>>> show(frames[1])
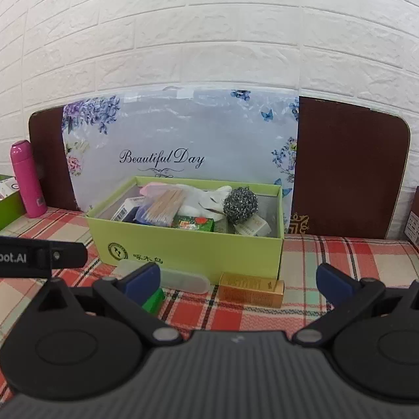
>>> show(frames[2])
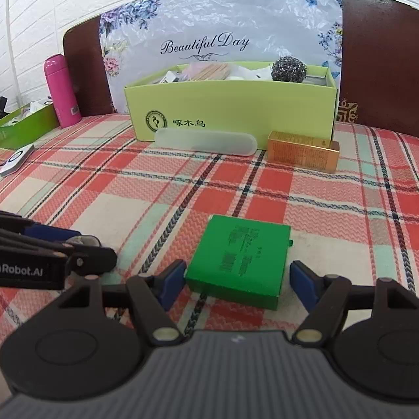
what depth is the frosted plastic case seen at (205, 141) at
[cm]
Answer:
Estimated at 29.6 cm.
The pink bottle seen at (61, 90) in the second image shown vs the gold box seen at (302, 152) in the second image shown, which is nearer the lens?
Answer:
The gold box, I think.
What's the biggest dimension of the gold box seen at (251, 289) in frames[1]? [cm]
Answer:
I'd say 8.1 cm.
